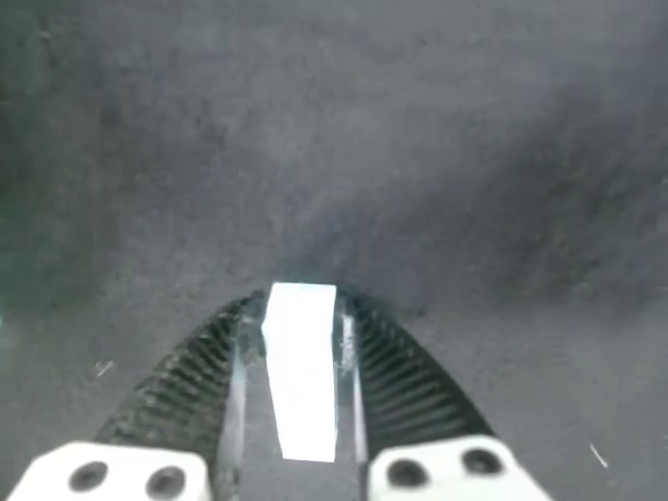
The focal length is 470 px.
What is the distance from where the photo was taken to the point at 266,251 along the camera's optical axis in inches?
4.54

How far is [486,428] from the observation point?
86mm

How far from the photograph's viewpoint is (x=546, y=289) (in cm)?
11.4

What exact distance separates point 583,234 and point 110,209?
108 millimetres

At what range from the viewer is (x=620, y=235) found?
102 mm

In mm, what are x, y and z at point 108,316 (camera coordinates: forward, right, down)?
(136, -67, 19)

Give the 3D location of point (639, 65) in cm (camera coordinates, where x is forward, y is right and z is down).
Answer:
(8.2, 5.2, -3.2)

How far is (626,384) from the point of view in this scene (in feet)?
0.432

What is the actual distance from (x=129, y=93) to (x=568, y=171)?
3.48 inches

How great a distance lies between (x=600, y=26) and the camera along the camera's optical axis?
79 millimetres

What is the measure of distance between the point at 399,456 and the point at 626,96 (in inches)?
2.96

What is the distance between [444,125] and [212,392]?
69 millimetres

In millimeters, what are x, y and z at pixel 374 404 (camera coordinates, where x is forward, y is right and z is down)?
(94, 7, 31)

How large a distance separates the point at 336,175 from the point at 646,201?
0.064 metres

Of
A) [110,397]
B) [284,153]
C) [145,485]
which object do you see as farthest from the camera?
[110,397]

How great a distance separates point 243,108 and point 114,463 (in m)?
0.067

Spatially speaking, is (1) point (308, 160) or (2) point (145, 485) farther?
(1) point (308, 160)

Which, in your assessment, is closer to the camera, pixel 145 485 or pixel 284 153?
pixel 145 485

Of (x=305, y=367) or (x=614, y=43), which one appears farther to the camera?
(x=305, y=367)

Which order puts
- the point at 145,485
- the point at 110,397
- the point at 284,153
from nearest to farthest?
the point at 145,485
the point at 284,153
the point at 110,397

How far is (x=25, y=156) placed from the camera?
4.14 inches

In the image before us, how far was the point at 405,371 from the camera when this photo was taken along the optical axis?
0.101 metres

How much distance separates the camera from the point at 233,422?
9.4 cm
